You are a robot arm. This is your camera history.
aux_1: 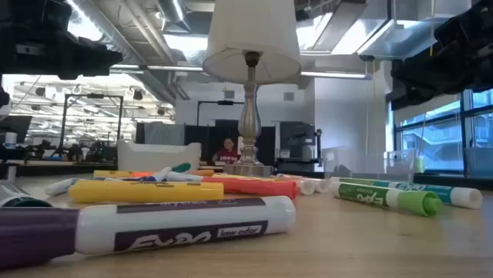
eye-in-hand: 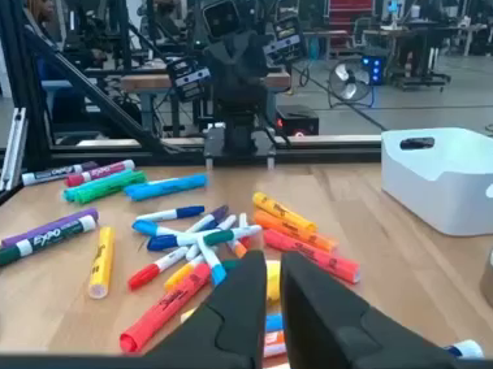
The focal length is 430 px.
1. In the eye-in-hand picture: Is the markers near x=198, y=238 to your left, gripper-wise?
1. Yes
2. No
1
